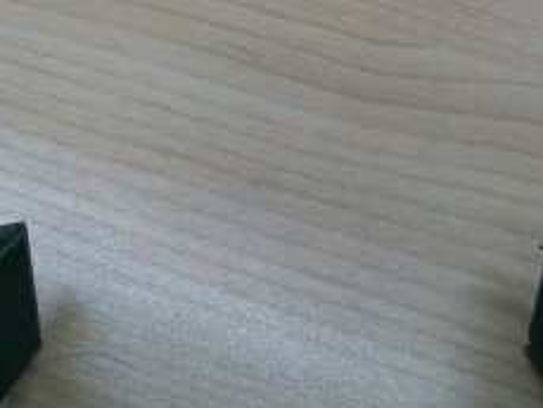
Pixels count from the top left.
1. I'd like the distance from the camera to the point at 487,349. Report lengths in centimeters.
9.8 cm
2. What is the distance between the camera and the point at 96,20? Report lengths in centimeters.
13.0 cm
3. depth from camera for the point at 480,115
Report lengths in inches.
4.8 in
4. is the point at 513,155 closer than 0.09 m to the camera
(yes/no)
no
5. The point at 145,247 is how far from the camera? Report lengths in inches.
4.1 in
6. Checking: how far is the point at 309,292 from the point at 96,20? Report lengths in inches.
3.5 in
